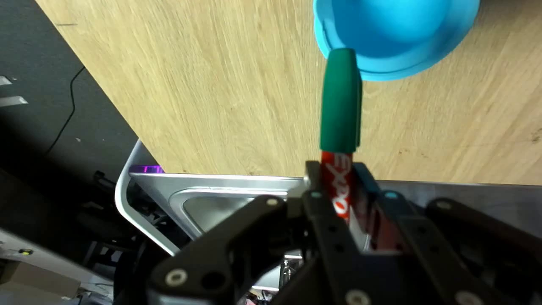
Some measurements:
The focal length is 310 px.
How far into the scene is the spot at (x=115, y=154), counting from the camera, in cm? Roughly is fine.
209 cm

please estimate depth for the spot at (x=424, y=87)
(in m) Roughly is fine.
0.33 m

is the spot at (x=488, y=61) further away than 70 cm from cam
no

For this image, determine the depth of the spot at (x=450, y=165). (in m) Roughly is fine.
0.43 m

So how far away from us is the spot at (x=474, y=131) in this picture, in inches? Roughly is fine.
15 in

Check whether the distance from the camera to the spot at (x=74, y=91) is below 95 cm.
no

